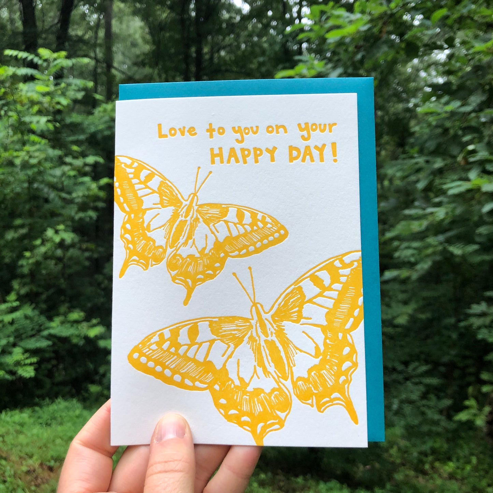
Please work out how wide the greeting card at <247, 263> is.
A. 21.5 centimetres B. 13.1 centimetres C. 8.0 centimetres D. 4.9 centimetres

B. 13.1 centimetres

How far does the camera sit from the greeting card at <247, 263>?
A. 22.6 centimetres B. 10.8 centimetres C. 47.2 centimetres

A. 22.6 centimetres

